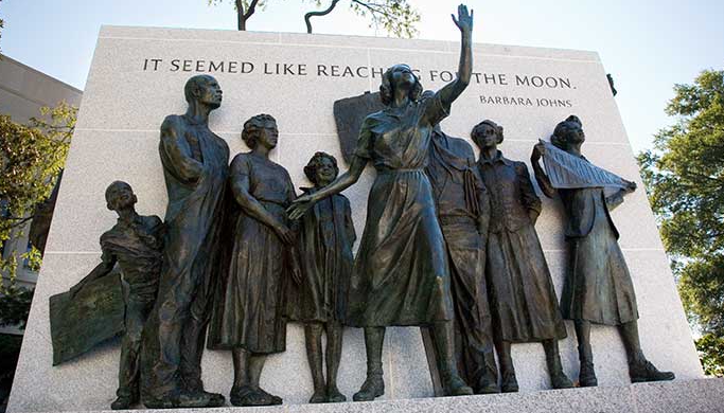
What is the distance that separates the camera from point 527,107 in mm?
7159

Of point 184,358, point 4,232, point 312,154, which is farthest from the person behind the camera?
point 4,232

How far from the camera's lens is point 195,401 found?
4.39 m

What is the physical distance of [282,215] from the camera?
5.23 m

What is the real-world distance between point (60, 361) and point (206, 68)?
3670mm

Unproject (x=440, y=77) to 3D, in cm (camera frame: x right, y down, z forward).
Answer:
(99, -163, 725)

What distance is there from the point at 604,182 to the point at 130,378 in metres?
4.97

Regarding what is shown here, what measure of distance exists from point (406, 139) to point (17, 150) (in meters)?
11.5

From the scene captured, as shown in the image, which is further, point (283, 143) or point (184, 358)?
point (283, 143)

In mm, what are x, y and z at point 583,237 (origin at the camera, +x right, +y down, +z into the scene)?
(2240, 316, 5781)

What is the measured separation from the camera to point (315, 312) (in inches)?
195

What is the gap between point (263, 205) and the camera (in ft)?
17.0

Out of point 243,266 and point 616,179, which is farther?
point 616,179

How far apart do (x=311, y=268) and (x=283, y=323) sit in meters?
0.56

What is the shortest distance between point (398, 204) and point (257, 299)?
4.79 ft

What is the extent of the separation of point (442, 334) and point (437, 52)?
14.4 ft

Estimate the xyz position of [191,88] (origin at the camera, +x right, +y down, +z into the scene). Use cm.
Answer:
(-176, -122, 594)

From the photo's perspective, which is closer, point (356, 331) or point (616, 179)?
point (356, 331)

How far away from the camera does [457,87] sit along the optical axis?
15.0ft

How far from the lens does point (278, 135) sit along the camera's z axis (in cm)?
626

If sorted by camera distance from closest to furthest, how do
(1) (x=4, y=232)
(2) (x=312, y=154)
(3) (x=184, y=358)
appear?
(3) (x=184, y=358), (2) (x=312, y=154), (1) (x=4, y=232)

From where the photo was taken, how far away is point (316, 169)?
5.55 m

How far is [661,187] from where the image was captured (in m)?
18.8
